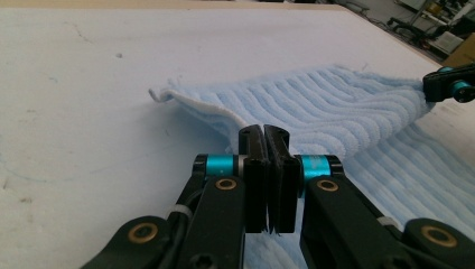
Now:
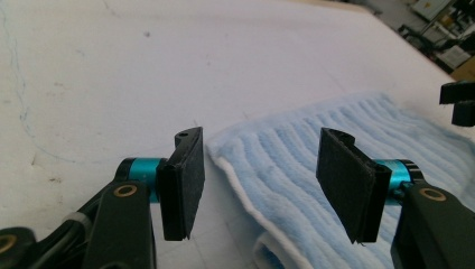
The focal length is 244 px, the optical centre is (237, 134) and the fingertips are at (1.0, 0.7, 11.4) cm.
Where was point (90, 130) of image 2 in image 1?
[61, 150]
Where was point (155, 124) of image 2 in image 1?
[127, 139]
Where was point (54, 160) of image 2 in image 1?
[25, 182]
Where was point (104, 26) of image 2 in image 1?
[77, 53]
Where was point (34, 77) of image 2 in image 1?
[6, 107]
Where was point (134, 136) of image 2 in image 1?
[106, 151]
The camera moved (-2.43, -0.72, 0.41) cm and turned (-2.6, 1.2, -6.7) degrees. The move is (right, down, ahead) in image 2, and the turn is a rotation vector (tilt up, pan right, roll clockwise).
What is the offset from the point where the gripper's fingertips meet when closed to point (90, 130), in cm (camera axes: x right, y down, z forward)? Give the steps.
Match in image 1: (61, 150)
Lens distortion: small
Corrected for the turn = (61, 150) rotated by (2.6, -1.2, 6.7) degrees = (53, 118)
Disparity in x = 53 - 90 = -37 px
Pixels from centre = 53 - 237 = -184 px
Depth = (focal length * move right - pixels from centre * move ahead) / disparity = (244 * (-2.43) - (-184) * 0.41) / (-37) = (-592.92 - (-75.44)) / (-37) = -517.48 / (-37) = 14.0 cm
Right of the camera = (x - centre x) * depth / focal length = (90 - 237) * 14.0 / 244 = -8.4 cm
Down from the camera = (y - centre y) * depth / focal length = (130 - 134) * 14.0 / 244 = -0.2 cm
From the fingertips = (right, down, depth) - fingertips = (-8.4, -0.2, 14.0) - (1.0, 0.7, 11.4) = (-9.4, -0.9, 2.6) cm
Between the fingers? no
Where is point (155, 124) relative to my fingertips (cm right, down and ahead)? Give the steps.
Match in image 1: (127, 139)
Lens distortion: small
Corrected for the turn = (127, 139) rotated by (2.6, -1.2, 6.7) degrees = (121, 115)
Disparity in x = 121 - 155 = -34 px
Pixels from centre = 121 - 237 = -116 px
Depth = (focal length * move right - pixels from centre * move ahead) / disparity = (244 * (-2.43) - (-116) * 0.41) / (-34) = (-592.92 - (-47.56)) / (-34) = -545.36 / (-34) = 16.0 cm
Right of the camera = (x - centre x) * depth / focal length = (155 - 237) * 16.0 / 244 = -5.4 cm
Down from the camera = (y - centre y) * depth / focal length = (124 - 134) * 16.0 / 244 = -0.7 cm
From the fingertips = (right, down, depth) - fingertips = (-5.4, -0.7, 16.0) - (1.0, 0.7, 11.4) = (-6.4, -1.4, 4.6) cm
Between the fingers? no
